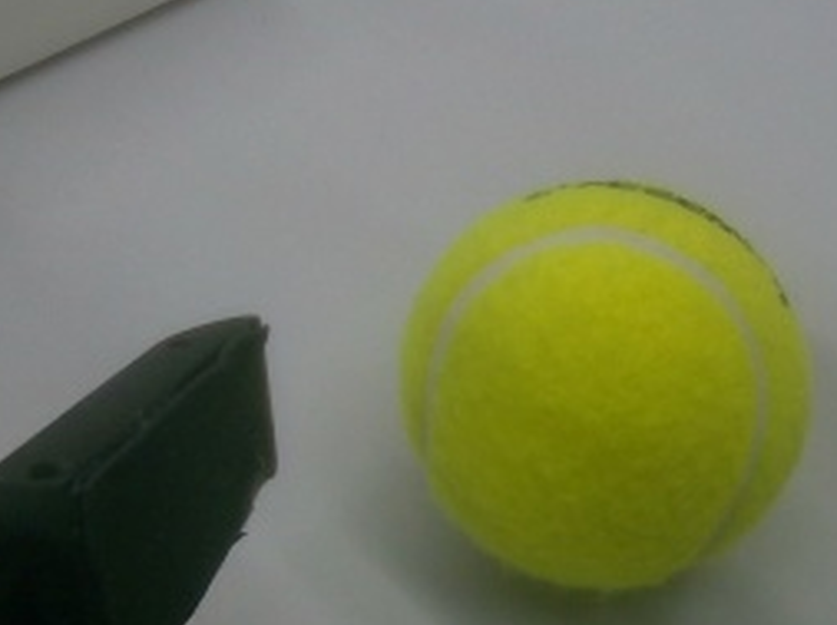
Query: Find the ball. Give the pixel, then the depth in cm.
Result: 607,385, 10 centimeters
